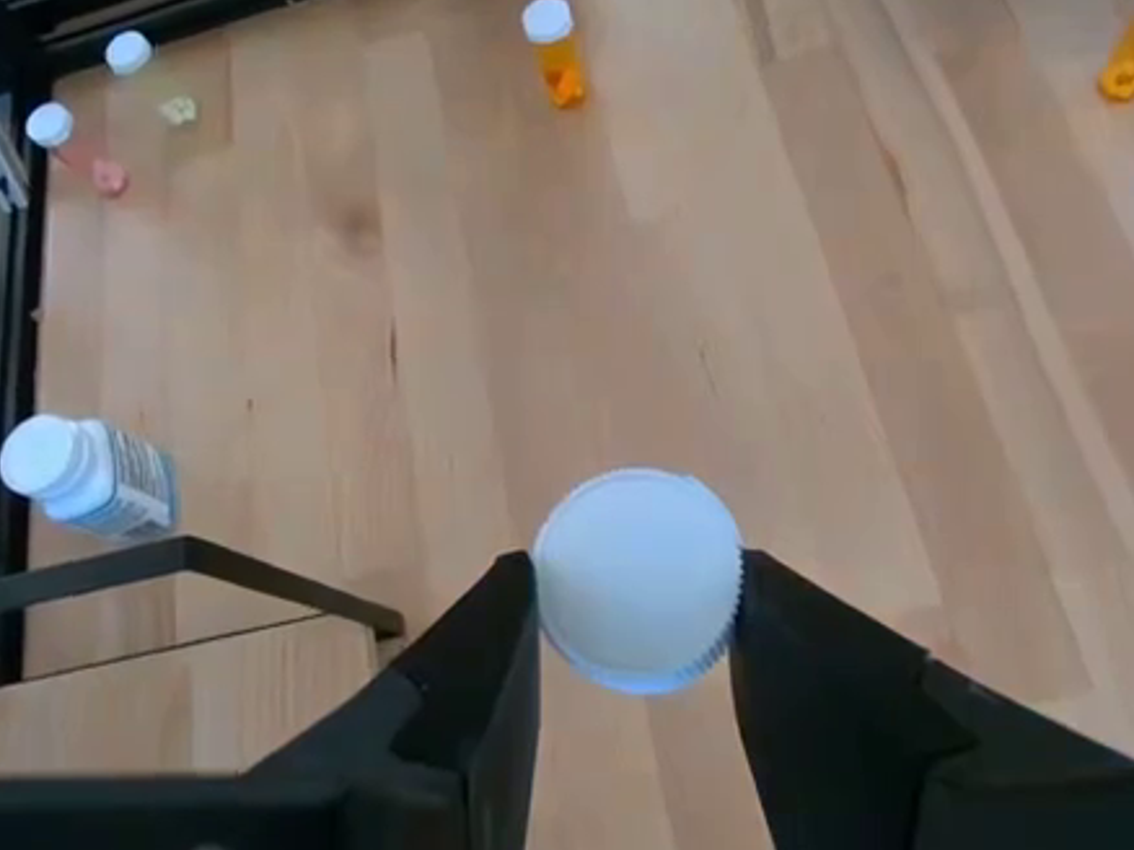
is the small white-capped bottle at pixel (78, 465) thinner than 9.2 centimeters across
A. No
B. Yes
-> B
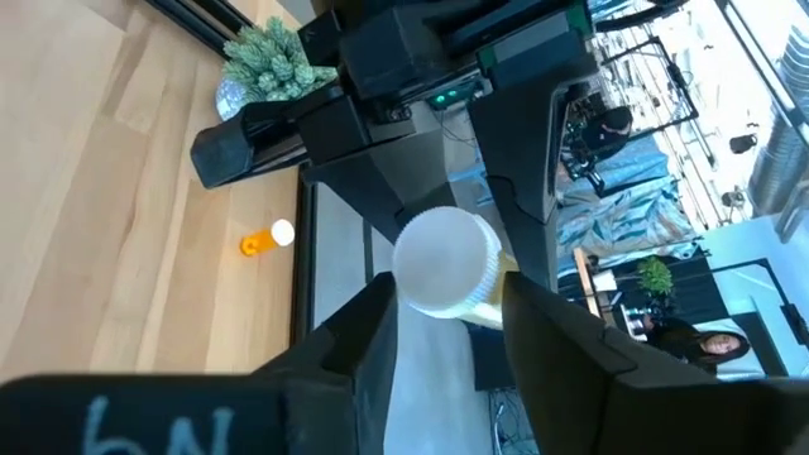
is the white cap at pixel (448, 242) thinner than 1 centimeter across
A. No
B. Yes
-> A
